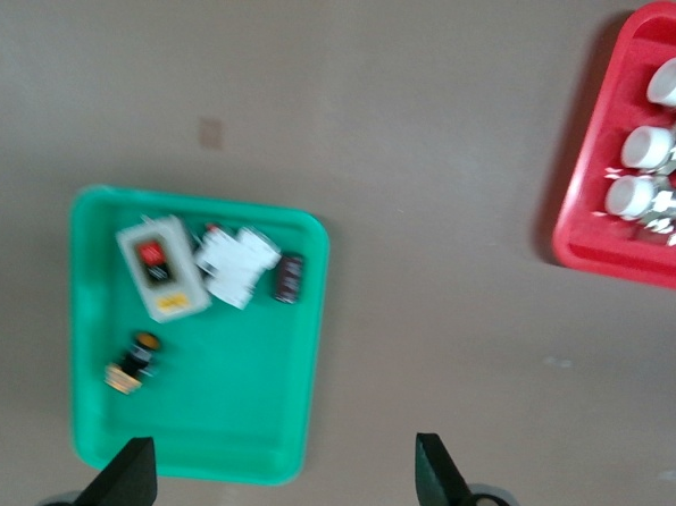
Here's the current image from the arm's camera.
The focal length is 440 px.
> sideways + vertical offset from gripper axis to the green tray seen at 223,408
The in-plane displacement from the gripper axis to the green tray seen at 223,408 amounts to 10.2 cm left and 12.8 cm down.
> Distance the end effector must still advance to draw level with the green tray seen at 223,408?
The approach-axis offset between the TCP and the green tray seen at 223,408 is 35.5 cm.
